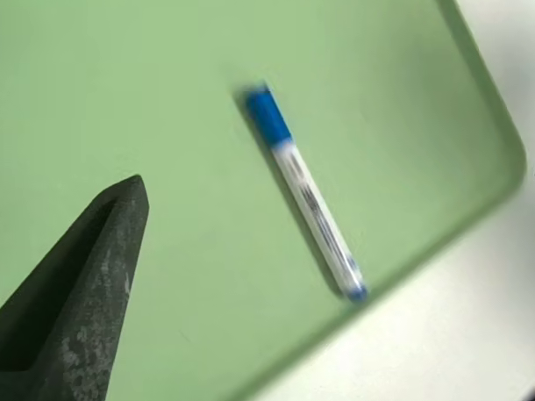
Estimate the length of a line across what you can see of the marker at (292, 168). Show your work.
Real size ≈ 14.6 cm
Edges: (251, 87), (358, 300)
Size in the image = √((358 − 251)² + (300 − 87)²) = 238 px
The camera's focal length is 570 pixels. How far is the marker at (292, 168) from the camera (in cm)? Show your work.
Distance = focal length × real size / size in the image = 570 × 14.6 / 238 = 35.0 cm
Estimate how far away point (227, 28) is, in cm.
34.9
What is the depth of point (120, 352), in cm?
30.5
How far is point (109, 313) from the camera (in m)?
0.099
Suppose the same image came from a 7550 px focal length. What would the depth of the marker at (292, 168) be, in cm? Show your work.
Distance = focal length × real size / size in the image = 7550 × 14.6 / 238 = 463.2 cm
